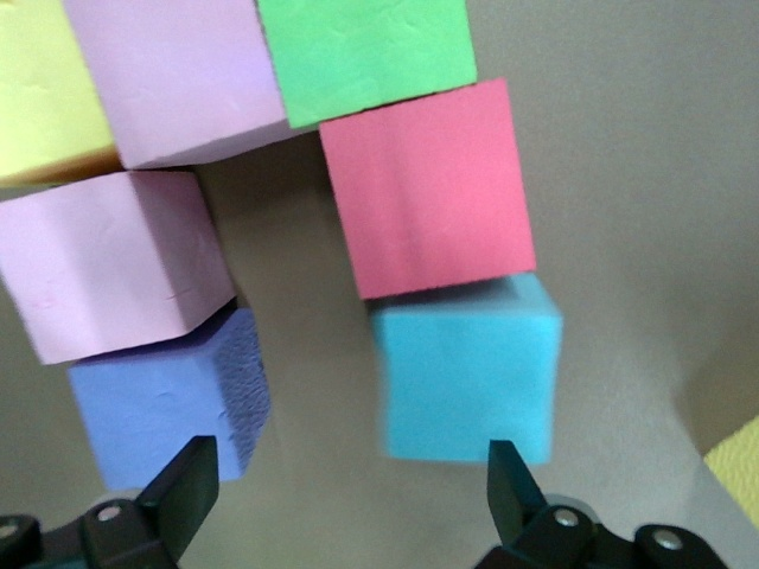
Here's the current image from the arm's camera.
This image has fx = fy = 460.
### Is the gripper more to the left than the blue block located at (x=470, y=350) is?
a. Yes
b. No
a

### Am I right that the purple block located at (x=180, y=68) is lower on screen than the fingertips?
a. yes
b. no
b

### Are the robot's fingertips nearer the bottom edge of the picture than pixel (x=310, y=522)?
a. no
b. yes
a

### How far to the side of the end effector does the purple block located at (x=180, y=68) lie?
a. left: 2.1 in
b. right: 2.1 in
a

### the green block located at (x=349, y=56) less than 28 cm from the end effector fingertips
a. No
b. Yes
b

